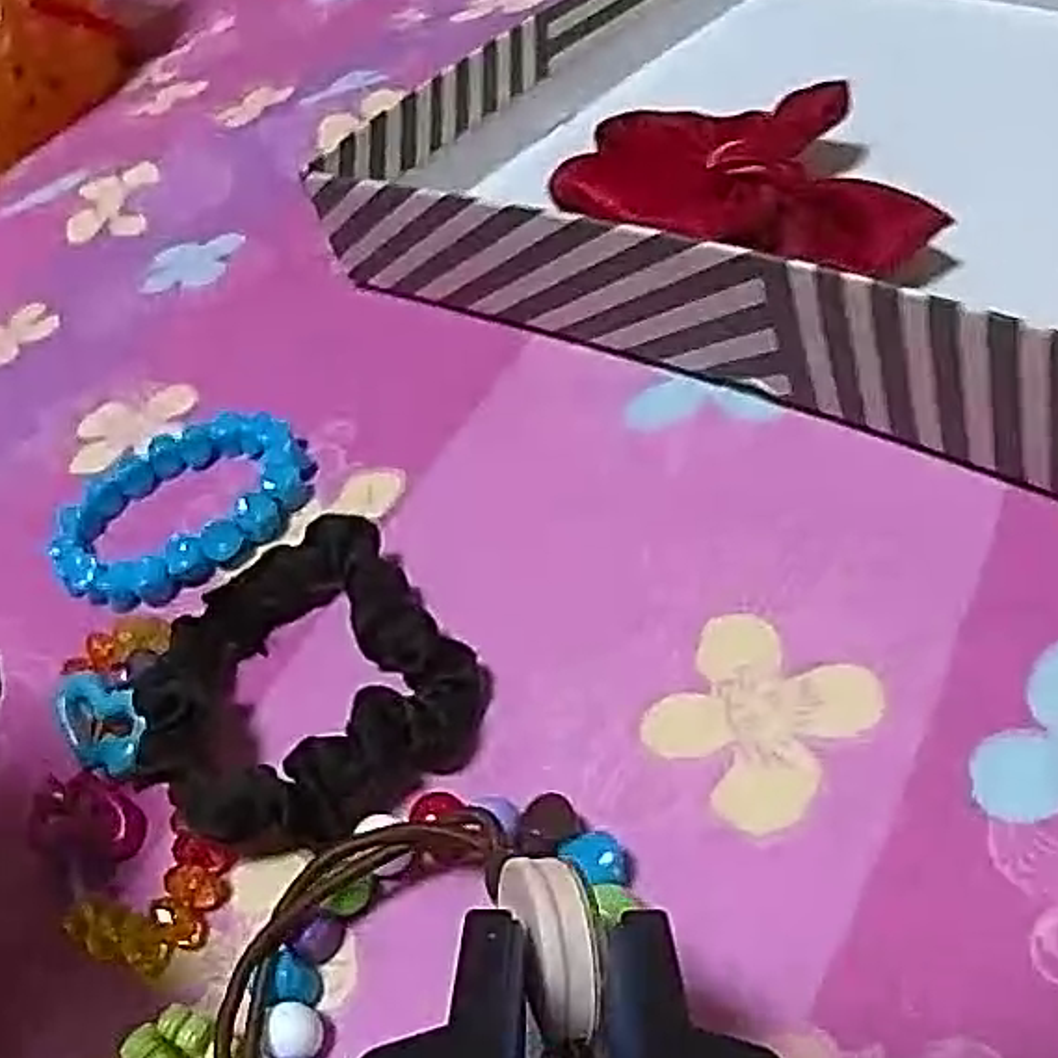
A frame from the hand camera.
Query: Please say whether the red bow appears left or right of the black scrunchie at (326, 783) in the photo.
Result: Right.
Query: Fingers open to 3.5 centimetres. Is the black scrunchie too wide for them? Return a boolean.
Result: True
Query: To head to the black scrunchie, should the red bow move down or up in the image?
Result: Down.
